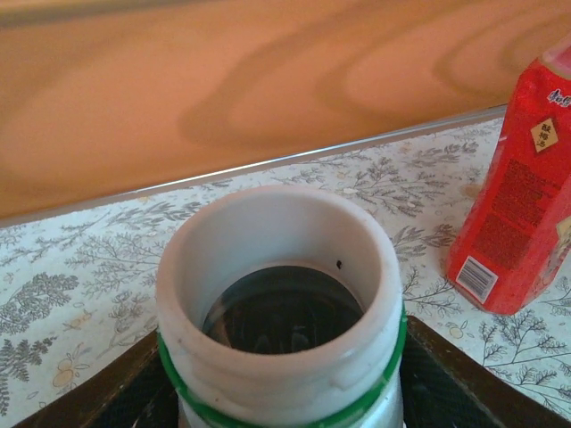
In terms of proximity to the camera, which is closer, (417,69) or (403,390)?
(403,390)

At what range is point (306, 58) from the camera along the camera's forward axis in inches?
15.57

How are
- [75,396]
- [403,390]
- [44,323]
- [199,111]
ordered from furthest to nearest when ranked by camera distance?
[199,111] > [44,323] > [403,390] > [75,396]

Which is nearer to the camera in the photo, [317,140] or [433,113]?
[317,140]

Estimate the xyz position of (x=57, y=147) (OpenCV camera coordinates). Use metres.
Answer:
(-0.248, -0.071, 0.373)

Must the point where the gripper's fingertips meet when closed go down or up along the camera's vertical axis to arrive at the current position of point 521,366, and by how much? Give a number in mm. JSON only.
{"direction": "down", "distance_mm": 69}

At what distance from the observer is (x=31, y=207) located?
1.317ft

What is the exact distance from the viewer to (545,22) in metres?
0.460

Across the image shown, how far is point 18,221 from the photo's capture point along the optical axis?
371mm

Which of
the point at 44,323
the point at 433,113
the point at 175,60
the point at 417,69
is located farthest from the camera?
the point at 433,113

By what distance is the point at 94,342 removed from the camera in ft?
0.850

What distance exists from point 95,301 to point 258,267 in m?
0.257

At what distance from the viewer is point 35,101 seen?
34.1 cm

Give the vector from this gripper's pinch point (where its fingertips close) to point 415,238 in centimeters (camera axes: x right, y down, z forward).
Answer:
(11.7, -1.0, 22.3)

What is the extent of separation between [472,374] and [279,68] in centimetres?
38.3

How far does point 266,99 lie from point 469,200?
250 millimetres

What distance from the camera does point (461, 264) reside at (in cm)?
25.7

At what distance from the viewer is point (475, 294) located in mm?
255

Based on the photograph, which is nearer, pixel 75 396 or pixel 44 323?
pixel 75 396

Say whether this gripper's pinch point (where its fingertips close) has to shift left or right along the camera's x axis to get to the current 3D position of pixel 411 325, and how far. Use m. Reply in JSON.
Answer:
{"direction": "right", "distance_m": 0.031}

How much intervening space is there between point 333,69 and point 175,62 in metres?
0.180

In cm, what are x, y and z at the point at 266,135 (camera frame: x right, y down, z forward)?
(-2.5, -9.9, 43.9)

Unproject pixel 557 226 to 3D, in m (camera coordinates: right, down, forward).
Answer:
(0.152, 0.008, 0.193)

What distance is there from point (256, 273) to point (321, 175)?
31.9 cm

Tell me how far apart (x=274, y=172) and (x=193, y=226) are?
1.117 feet

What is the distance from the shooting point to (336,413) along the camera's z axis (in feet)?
0.185

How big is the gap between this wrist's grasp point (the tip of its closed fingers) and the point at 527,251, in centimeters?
18.5
